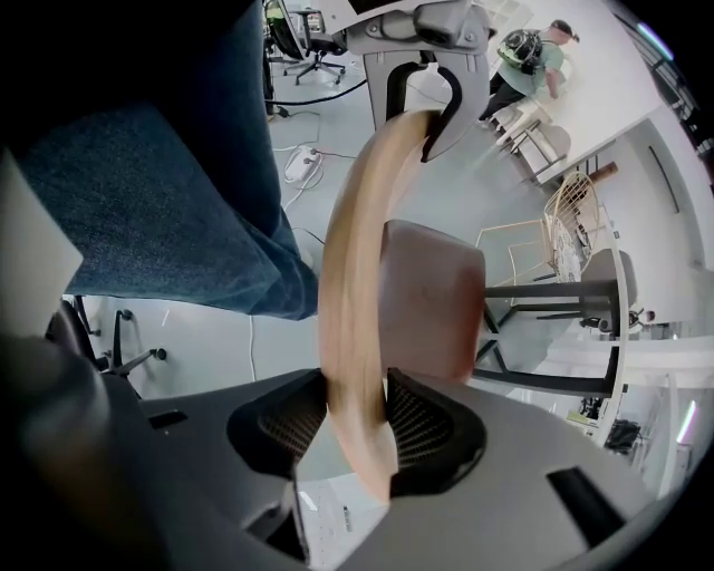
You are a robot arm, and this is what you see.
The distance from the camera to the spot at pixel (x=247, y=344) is sixty-nine centimetres.
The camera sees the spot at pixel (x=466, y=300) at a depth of twenty-nine centimetres.
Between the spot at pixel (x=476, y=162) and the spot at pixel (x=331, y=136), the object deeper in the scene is the spot at pixel (x=476, y=162).
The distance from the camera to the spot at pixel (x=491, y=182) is one hundred ten centimetres.
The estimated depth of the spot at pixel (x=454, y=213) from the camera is ninety-four centimetres.
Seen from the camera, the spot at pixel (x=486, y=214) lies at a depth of one hundred one centimetres.
